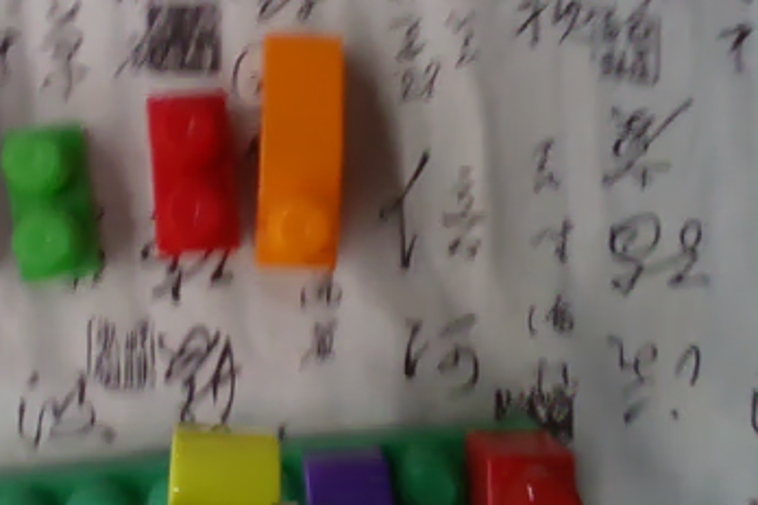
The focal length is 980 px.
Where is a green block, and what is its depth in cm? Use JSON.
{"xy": [44, 159], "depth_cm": 36.7}
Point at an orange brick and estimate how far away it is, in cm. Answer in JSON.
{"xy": [301, 101], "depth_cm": 37.5}
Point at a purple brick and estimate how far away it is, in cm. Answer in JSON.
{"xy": [345, 475], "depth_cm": 36.8}
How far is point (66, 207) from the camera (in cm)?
38.0
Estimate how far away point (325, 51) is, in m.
0.382
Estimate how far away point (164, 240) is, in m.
0.361
